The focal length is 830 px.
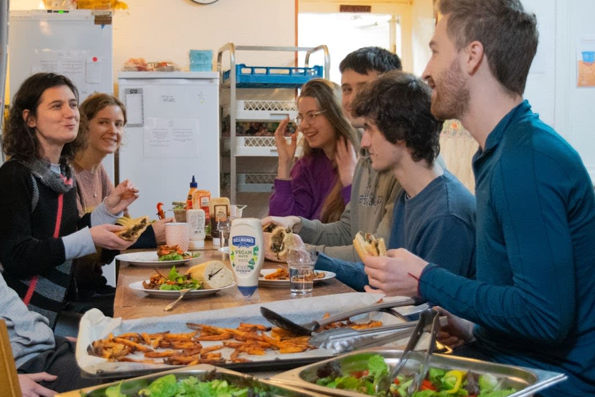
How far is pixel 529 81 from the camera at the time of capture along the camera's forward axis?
5855mm

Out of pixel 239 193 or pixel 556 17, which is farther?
pixel 239 193

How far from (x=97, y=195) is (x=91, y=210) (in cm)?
27

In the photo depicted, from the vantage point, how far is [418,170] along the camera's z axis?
2259 millimetres

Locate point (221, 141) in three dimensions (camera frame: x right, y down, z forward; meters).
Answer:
(-0.62, -0.46, 6.78)

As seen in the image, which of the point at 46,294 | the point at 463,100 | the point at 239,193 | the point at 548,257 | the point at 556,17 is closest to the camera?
the point at 548,257

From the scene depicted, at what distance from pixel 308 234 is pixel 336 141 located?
55 cm

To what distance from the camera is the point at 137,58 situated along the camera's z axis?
673cm

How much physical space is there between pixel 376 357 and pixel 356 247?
25.7 inches

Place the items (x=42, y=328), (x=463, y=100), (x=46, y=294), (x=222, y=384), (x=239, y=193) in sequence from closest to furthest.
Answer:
1. (x=222, y=384)
2. (x=463, y=100)
3. (x=42, y=328)
4. (x=46, y=294)
5. (x=239, y=193)

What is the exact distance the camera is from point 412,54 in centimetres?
794

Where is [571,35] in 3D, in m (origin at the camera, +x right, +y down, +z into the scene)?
(1.89, -1.13, 5.91)

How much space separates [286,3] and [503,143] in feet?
18.4

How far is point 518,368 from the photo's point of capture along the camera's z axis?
1.18 meters

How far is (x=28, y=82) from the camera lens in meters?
3.08

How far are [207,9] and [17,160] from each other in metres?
4.35

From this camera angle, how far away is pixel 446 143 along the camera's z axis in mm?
6958

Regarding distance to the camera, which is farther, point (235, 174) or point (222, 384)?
point (235, 174)

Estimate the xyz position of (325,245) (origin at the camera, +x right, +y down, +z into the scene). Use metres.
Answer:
(0.11, 0.18, 3.19)

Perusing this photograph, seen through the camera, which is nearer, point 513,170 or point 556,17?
point 513,170

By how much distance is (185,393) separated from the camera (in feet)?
3.63

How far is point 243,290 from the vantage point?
2142 millimetres

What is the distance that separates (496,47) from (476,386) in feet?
2.57
